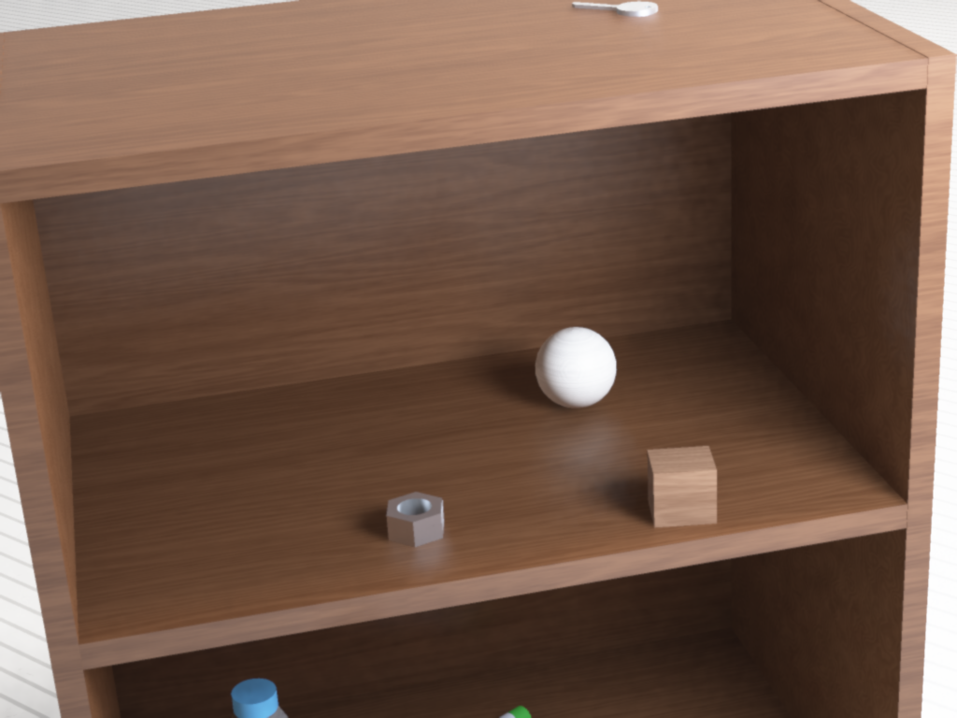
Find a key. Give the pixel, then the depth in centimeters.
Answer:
(622,7), 107.3 centimeters

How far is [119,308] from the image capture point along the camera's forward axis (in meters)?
1.210

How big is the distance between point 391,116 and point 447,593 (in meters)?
0.277

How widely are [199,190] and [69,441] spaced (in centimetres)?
18.9

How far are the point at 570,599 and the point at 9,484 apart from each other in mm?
664

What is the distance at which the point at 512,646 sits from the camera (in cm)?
138.9

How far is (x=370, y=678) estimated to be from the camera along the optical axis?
53.98 inches

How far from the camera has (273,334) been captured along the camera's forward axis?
1242 millimetres

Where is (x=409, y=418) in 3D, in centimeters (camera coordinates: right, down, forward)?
(-4.6, 4.0, 119.8)

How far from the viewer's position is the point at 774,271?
1.216 m

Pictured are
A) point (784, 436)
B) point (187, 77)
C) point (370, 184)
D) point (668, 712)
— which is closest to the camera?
point (187, 77)

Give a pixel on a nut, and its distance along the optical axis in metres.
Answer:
(415, 519), 1.035 metres

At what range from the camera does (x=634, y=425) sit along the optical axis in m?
1.168

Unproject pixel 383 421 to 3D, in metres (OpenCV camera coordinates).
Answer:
(-0.064, 0.042, 1.196)

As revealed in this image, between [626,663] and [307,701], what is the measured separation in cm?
25.0

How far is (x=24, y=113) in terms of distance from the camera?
94.7 centimetres

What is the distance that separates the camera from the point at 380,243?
123.4 cm

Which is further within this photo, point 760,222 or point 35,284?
point 760,222

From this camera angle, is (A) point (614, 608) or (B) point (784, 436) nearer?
(B) point (784, 436)
